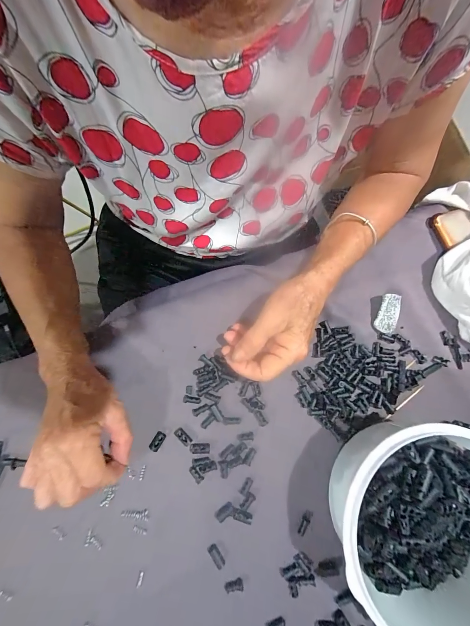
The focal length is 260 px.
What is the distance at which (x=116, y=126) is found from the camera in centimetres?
20.4

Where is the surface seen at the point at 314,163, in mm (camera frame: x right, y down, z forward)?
(79, -149, 261)

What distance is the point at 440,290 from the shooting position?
0.305 meters

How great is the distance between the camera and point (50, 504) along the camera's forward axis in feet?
0.710

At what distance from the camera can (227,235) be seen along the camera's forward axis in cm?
34.0

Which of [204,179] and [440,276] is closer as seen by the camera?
[204,179]

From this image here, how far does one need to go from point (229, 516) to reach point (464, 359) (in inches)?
12.20

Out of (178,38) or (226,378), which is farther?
(226,378)

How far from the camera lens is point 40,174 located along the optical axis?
23.0 centimetres

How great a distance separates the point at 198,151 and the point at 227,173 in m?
0.039

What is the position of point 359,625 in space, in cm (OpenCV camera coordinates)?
(11.8, 29.6, 24.7)

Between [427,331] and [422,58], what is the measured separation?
0.250m

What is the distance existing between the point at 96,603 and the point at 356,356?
1.149ft

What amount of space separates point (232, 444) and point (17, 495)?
222 mm

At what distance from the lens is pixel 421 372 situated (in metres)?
0.293

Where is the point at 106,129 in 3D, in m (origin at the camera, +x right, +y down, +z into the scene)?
(-0.101, -0.145, 0.206)

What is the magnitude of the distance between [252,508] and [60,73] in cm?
38.6

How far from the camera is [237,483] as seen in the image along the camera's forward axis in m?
0.269

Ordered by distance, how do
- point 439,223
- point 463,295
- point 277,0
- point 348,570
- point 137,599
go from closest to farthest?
point 277,0 < point 348,570 < point 137,599 < point 463,295 < point 439,223

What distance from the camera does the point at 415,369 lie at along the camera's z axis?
29.4 centimetres

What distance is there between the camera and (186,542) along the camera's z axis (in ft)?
0.849

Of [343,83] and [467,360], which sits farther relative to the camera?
[467,360]

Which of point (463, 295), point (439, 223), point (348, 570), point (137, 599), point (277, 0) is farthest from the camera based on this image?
point (439, 223)
